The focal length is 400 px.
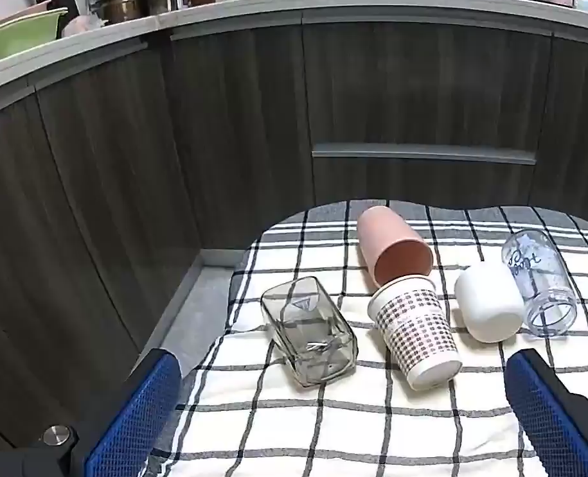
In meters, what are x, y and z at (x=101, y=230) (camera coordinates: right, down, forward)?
(-0.409, -0.018, 0.766)

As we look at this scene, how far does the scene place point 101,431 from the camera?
0.224ft

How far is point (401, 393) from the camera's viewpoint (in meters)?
0.333

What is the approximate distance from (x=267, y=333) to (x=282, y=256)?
0.138 meters

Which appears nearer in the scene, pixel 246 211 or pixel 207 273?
pixel 246 211

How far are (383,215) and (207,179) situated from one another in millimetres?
731

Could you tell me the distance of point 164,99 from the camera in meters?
0.963

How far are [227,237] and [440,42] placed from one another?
81.3 centimetres

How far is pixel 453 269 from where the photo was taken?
466mm

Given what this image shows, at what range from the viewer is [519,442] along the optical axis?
26.4 centimetres

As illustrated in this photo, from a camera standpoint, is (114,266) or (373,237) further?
(114,266)

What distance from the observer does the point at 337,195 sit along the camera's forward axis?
41.37 inches

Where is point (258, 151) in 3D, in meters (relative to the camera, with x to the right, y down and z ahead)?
(-0.096, -0.229, 1.023)

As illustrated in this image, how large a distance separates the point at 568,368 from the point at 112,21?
1.596m

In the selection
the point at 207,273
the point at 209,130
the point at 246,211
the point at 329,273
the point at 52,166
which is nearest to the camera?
the point at 329,273

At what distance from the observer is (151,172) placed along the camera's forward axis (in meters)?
0.943

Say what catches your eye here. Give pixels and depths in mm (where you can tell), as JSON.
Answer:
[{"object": "white cup", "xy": [487, 303], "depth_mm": 341}, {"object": "pink cup", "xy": [391, 248], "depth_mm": 418}, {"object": "patterned paper cup", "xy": [418, 332], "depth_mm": 325}, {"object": "square clear glass", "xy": [309, 332]}]

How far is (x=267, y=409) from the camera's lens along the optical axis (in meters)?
0.335
